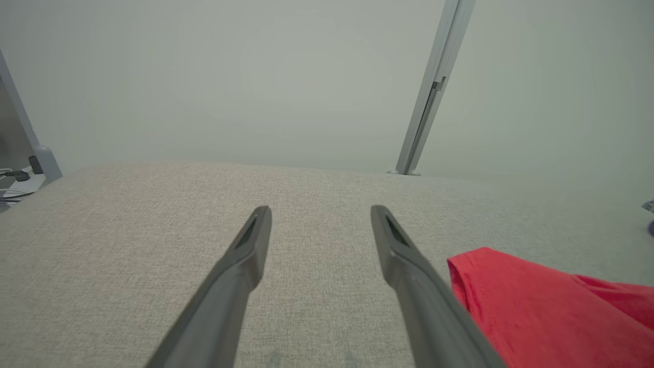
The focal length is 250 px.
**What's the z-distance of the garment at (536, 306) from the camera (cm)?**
15.4 cm

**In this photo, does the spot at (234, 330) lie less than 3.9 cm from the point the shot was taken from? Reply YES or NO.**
NO

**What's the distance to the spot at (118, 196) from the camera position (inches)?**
11.3 in

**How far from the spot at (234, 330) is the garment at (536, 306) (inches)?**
7.3 in

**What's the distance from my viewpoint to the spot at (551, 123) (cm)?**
71.5 cm

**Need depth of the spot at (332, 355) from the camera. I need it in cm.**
16.4 cm

